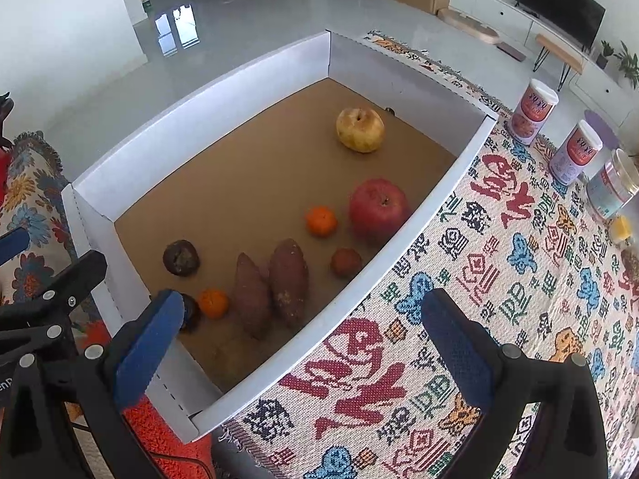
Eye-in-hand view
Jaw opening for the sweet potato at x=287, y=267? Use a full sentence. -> Measured across, the sweet potato at x=287, y=267 comes to 1.4 in.
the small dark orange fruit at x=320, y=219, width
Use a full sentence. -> For the small dark orange fruit at x=320, y=219, the width is 1.3 in.
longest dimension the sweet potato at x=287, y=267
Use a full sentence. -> The true length of the sweet potato at x=287, y=267, not its pixel size, is 3.4 in.
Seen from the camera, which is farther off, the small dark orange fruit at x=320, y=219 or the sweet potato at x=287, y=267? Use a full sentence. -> From the camera's viewpoint, the farther of the small dark orange fruit at x=320, y=219 and the sweet potato at x=287, y=267 is the small dark orange fruit.
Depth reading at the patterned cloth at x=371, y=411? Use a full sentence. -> The patterned cloth at x=371, y=411 appears at a camera distance of 8.8 in.
